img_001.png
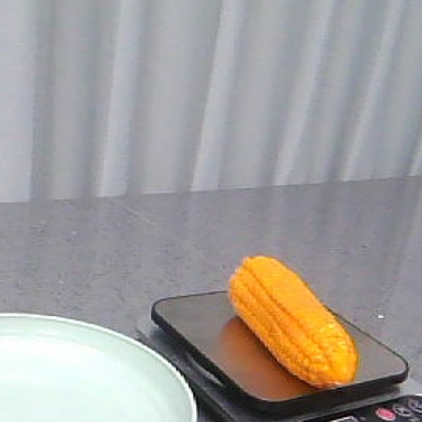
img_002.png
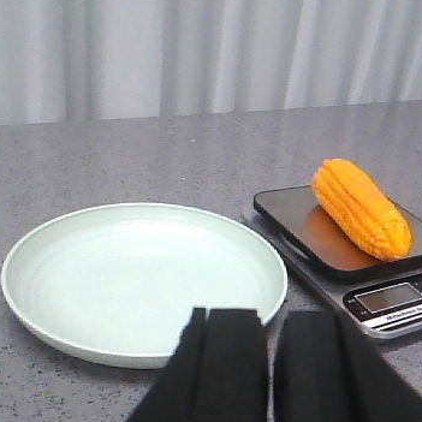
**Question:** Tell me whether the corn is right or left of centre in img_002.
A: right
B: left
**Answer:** A: right

